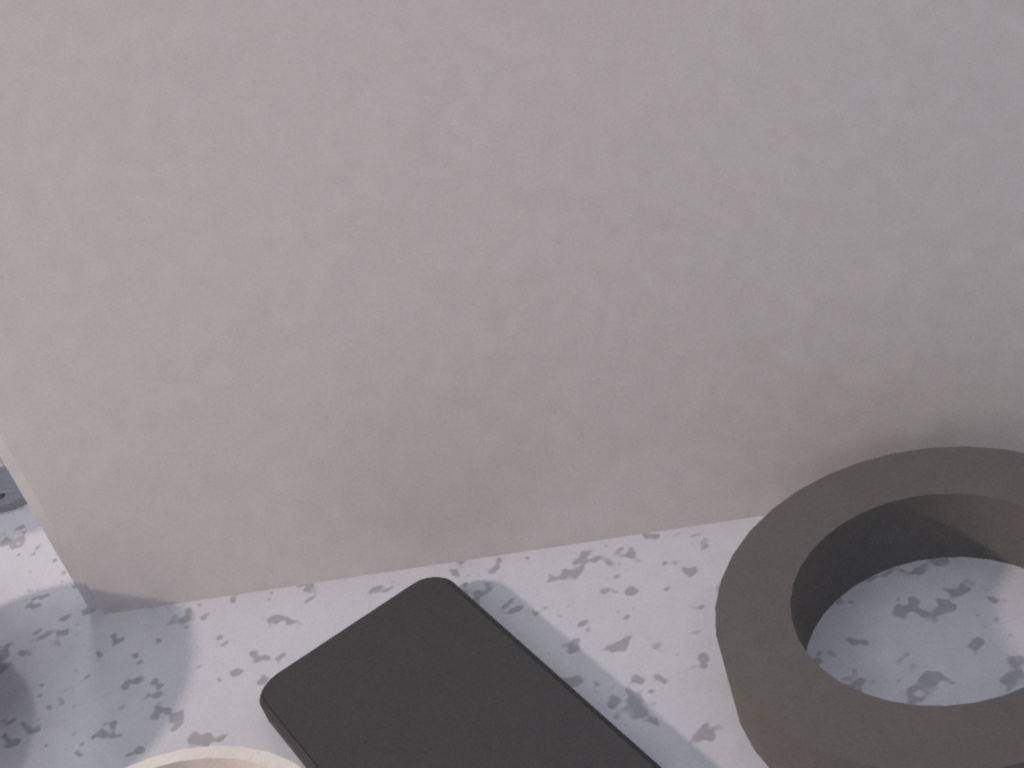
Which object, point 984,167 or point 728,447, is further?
point 728,447

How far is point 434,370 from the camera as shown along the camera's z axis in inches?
17.65

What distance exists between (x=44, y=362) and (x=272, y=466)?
74 millimetres

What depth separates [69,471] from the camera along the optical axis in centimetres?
48.3

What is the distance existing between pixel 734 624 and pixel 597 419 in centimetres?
8.0

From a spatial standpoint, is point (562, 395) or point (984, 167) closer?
point (984, 167)

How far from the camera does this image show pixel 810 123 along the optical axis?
0.393 meters

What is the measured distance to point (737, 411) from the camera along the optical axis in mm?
449

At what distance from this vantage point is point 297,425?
0.465 m

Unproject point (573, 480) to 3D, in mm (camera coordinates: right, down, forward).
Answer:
(19, 29, 469)

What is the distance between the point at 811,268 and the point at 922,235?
30 mm

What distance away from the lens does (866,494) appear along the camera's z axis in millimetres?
431

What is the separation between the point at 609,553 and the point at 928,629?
0.103 metres

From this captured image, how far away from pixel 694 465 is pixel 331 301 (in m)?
0.119

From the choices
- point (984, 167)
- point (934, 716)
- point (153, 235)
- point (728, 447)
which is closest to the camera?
point (934, 716)

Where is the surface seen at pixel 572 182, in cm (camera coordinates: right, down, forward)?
(1.6, -5.3, 40.8)

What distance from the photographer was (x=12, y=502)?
58.5 cm

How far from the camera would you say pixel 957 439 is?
449mm

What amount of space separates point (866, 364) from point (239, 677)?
21.2cm

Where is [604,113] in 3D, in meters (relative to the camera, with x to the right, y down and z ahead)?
(0.024, -0.070, 0.396)

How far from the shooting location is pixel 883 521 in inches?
16.90

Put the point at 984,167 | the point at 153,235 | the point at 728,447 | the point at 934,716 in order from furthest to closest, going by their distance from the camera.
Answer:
1. the point at 728,447
2. the point at 153,235
3. the point at 984,167
4. the point at 934,716
